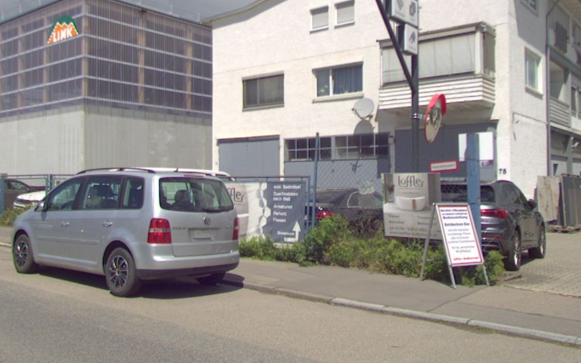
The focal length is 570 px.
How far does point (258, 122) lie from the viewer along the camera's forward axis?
86.1 ft

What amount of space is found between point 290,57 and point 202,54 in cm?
2085

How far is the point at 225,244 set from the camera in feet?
25.1

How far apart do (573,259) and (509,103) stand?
8395 mm

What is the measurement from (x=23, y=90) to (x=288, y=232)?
33.3 metres

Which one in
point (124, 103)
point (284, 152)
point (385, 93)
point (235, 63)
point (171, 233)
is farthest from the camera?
point (124, 103)

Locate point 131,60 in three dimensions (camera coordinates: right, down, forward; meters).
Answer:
(-12.24, -9.01, 43.04)

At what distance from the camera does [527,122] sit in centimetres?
2135

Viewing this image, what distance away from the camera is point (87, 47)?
32977 millimetres

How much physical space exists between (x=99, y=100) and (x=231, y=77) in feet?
34.8

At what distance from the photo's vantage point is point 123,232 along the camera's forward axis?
7.16m

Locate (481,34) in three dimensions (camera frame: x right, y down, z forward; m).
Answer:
(6.29, -4.73, 19.12)

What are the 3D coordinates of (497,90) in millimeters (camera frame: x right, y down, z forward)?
(7040, -3043, 19893)

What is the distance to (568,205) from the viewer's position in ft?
63.8

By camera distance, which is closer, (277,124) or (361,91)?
(361,91)

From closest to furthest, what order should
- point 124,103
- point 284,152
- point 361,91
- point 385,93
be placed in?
1. point 385,93
2. point 361,91
3. point 284,152
4. point 124,103

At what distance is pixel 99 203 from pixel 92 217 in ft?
1.94

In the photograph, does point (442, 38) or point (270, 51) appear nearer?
point (442, 38)

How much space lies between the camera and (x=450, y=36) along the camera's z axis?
19467 mm

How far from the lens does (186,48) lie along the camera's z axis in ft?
129

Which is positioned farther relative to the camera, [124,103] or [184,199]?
[124,103]

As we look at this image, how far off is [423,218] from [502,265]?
1310 mm

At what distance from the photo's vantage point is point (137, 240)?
7022mm
